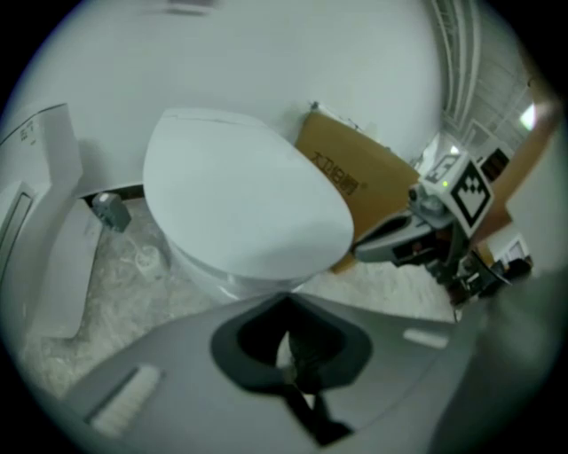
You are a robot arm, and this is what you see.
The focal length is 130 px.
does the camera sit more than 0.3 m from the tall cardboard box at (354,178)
Yes.
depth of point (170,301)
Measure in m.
0.37 m.
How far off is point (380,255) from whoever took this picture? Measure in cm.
14 cm.
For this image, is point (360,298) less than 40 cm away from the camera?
No.
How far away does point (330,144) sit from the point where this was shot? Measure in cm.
62 cm.
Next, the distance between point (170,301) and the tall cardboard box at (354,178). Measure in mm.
916 mm.
